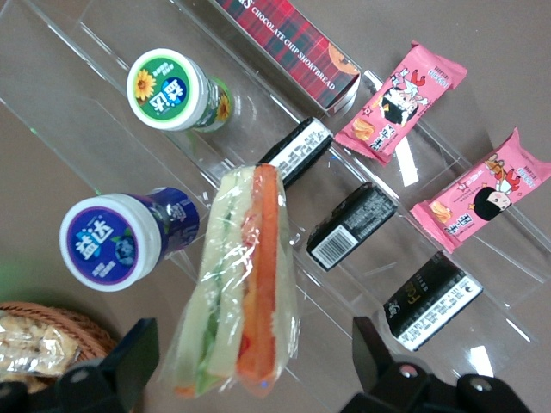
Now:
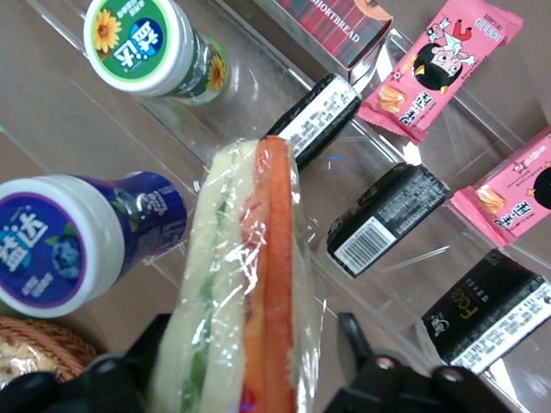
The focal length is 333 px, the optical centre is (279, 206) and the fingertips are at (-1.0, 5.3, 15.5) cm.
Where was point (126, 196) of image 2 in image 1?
[159, 208]
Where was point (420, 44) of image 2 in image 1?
[386, 87]
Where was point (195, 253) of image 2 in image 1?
[208, 249]
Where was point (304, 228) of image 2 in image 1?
[288, 232]
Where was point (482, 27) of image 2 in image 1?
[433, 76]
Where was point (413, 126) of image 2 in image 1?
[380, 151]
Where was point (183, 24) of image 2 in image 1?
[201, 80]
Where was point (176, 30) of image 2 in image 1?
[196, 86]
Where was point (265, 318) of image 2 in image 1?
[257, 292]
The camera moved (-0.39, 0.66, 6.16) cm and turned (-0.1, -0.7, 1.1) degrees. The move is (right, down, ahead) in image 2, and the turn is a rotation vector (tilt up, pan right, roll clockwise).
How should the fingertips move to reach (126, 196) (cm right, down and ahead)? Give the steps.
Match in image 1: (159, 208)
Lens distortion: small
With the camera's turn undone = (159, 208) rotated by (0.1, 0.7, -1.1) degrees = (164, 210)
Disparity in x = 164 - 126 = 38 px
Pixels from centre = 164 - 279 = -115 px
Depth = (focal length · move right - pixels from centre · move ahead) / disparity = (333 · (-0.39) - (-115) · 6.16) / 38 = (-129.87 - (-708.4)) / 38 = 578.53 / 38 = 15.2 cm
Right of the camera = (x - centre x) · depth / focal length = (126 - 279) · 15.2 / 333 = -7.0 cm
Down from the camera = (y - centre y) · depth / focal length = (196 - 206) · 15.2 / 333 = -0.5 cm
From the fingertips = (right, down, depth) - fingertips = (-7.0, -0.5, 15.2) - (-1.0, 5.3, 15.5) = (-6.0, -5.8, -0.3) cm
Between the fingers? no
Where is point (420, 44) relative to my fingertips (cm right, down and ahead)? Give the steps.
Match in image 1: (386, 87)
Lens distortion: small
With the camera's turn undone = (386, 87) rotated by (0.1, 0.7, -1.1) degrees = (388, 84)
Disparity in y = 84 - 44 = 40 px
Pixels from centre = 84 - 206 = -122 px
Depth = (focal length · move down - pixels from centre · move ahead) / disparity = (333 · 0.66 - (-122) · 6.16) / 40 = (219.78 - (-751.52)) / 40 = 971.3 / 40 = 24.3 cm
Right of the camera ≈ 10.4 cm
Down from the camera ≈ -12.0 cm
From the fingertips = (right, down, depth) - fingertips = (10.4, -12.0, 24.3) - (-1.0, 5.3, 15.5) = (11.4, -17.3, 8.8) cm
Between the fingers? no
